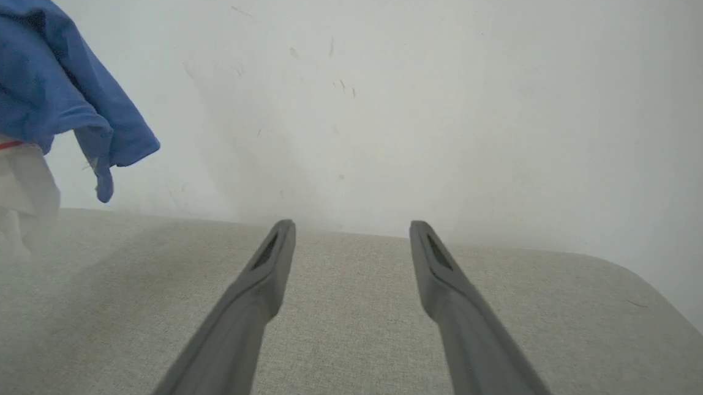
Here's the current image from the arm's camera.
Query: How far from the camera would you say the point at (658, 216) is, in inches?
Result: Around 19.6 in.
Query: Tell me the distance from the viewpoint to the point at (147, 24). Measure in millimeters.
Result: The point at (147, 24) sits about 508 mm away.
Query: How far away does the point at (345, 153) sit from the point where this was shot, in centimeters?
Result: Somewhere near 54.9 cm.
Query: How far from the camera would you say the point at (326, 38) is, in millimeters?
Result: The point at (326, 38) sits about 466 mm away.
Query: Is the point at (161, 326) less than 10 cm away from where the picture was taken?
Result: no
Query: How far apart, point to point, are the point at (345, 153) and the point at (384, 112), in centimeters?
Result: Roughly 10.3 cm in a straight line.
